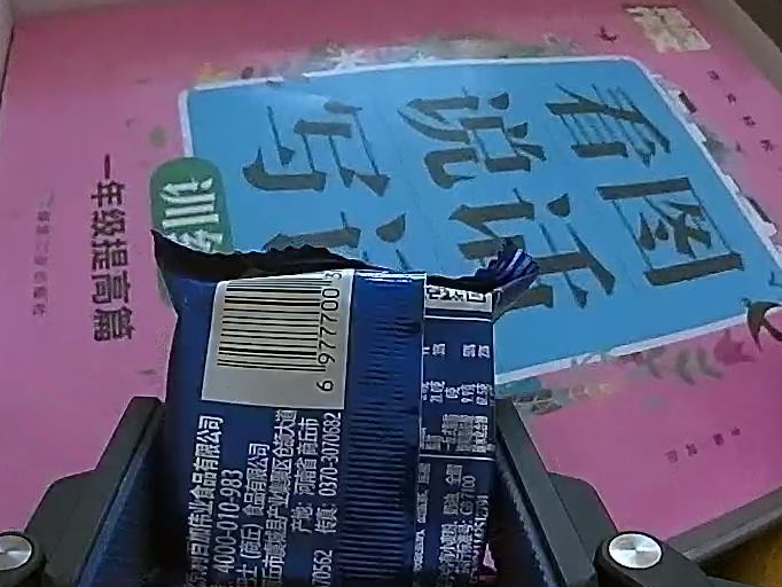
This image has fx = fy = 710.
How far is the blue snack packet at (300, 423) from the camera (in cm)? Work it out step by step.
Real size ≈ 4.8 cm
Edges: (165, 420), (491, 428)
Size in pixels = √((491 − 165)² + (428 − 420)²) = 326 px
Depth = focal length × real size / size in pixels = 710 × 4.8 / 326 = 10.5 cm
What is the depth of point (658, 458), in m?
0.146
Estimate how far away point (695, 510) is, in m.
0.139
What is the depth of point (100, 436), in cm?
14.2
